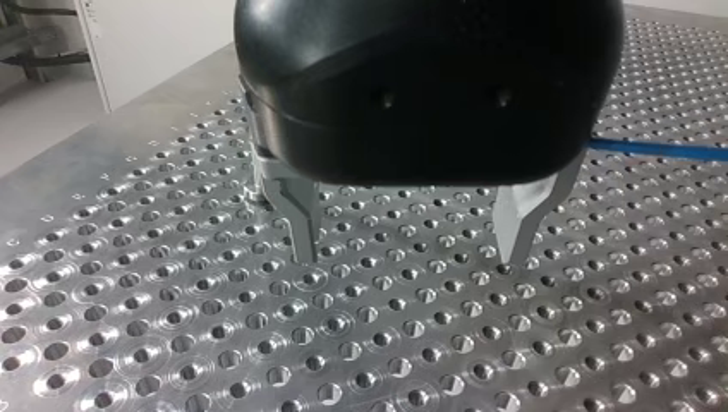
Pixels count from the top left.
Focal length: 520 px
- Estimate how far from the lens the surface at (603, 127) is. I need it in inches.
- About 14.3 inches.
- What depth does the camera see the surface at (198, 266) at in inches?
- Approximately 9.3 inches.
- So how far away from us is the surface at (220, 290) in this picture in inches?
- Maybe 8.7 inches.
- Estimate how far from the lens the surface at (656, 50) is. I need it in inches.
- About 19.4 inches from the camera.
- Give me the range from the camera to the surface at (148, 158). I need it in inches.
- I'd estimate 11.8 inches.
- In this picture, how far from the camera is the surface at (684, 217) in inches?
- I'd say 11.2 inches.
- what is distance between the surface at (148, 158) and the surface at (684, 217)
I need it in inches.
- 11.8 inches
